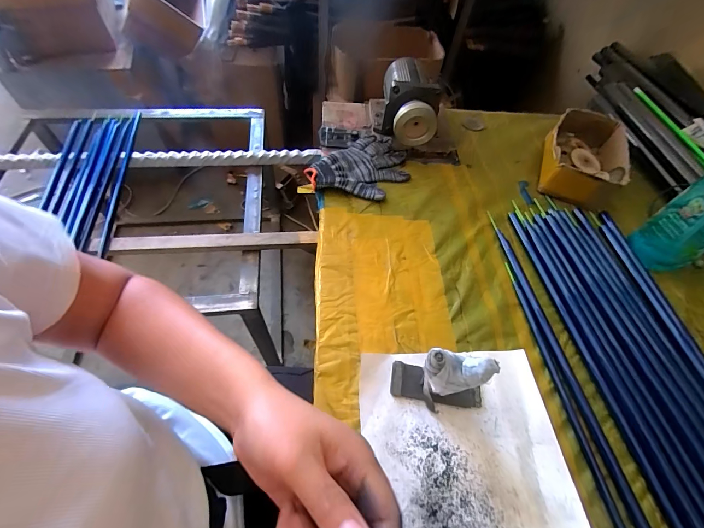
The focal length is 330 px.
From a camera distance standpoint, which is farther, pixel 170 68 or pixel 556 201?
pixel 170 68

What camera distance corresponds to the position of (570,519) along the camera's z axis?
13.11 inches

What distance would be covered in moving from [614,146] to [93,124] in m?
1.25

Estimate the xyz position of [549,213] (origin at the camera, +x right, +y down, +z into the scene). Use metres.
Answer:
(0.331, -0.085, 0.552)

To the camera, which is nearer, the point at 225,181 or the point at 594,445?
the point at 594,445

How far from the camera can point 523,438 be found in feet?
1.24

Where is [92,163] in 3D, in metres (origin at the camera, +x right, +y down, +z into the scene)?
(-0.665, -0.257, 0.844)

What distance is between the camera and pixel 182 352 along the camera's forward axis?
0.27m

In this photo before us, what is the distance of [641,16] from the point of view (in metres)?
0.95

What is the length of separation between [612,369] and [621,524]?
0.17 metres

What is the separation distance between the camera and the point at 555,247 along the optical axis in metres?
0.52

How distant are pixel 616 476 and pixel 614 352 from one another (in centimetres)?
15.1

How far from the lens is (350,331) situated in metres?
0.43

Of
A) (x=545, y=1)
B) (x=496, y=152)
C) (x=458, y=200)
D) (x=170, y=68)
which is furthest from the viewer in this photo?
(x=170, y=68)

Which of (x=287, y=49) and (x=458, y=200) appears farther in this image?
(x=287, y=49)

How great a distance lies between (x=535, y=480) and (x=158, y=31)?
1.62 metres

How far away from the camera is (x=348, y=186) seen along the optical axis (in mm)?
550

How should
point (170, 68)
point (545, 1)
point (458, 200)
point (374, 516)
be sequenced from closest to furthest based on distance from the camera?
point (374, 516)
point (458, 200)
point (545, 1)
point (170, 68)

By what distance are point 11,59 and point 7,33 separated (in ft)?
0.23

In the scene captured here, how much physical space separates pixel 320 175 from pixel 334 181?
30 mm

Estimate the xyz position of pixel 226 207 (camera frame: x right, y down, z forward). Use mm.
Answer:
(-533, -237, 1394)

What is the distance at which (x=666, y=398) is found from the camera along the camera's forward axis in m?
0.41

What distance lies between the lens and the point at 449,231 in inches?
20.97
